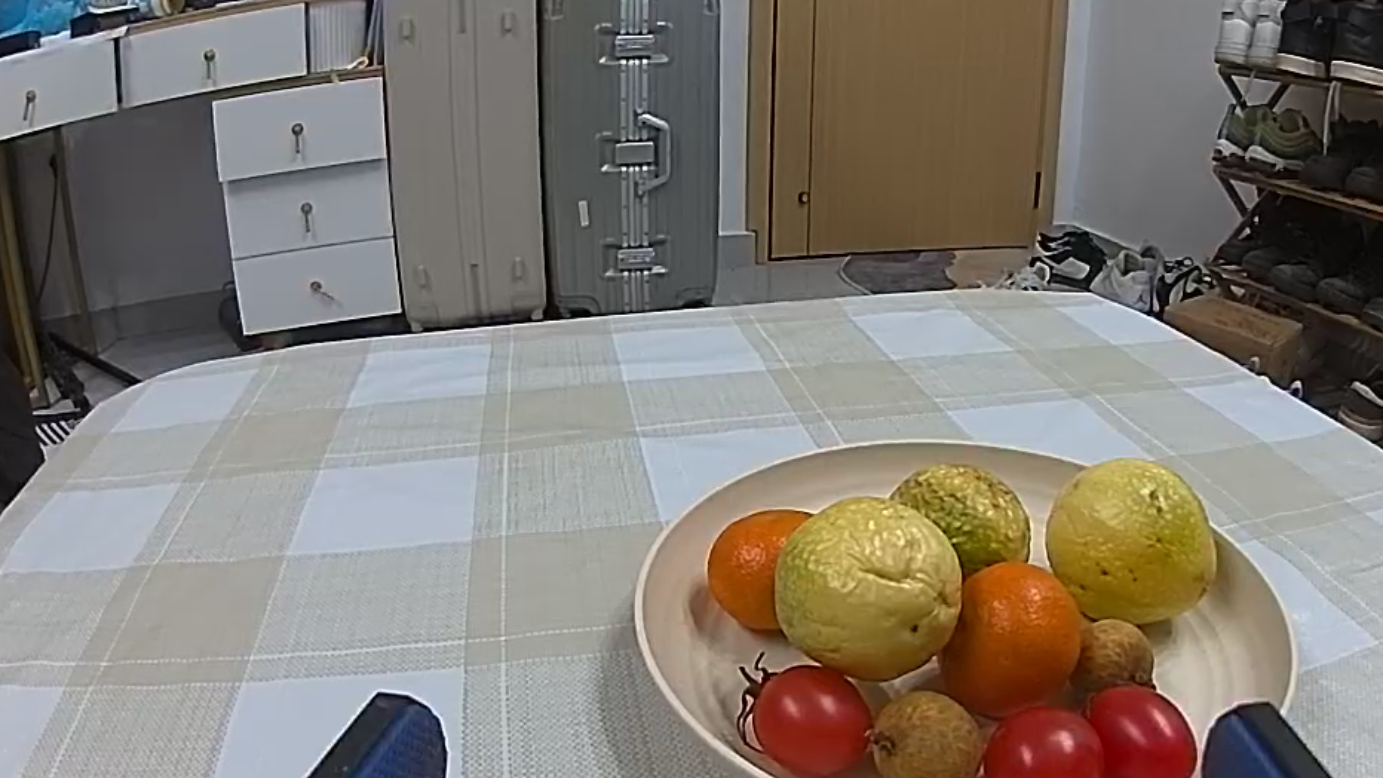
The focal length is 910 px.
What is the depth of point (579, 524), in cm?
41.5
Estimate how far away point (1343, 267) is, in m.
1.831
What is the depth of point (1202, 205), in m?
2.484
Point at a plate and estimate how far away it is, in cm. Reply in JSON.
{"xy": [1229, 649], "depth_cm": 32.0}
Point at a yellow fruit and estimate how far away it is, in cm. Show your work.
Location: (1129, 542)
Opposite edges: (1102, 463), (1155, 621)
Size in pixels = sqrt((1155 - 1102)^2 + (621 - 463)^2) = 167 px
Actual size: about 6.4 cm
Depth = focal length * actual size / size in pixels = 910 * 6.4 / 167 = 34.9 cm
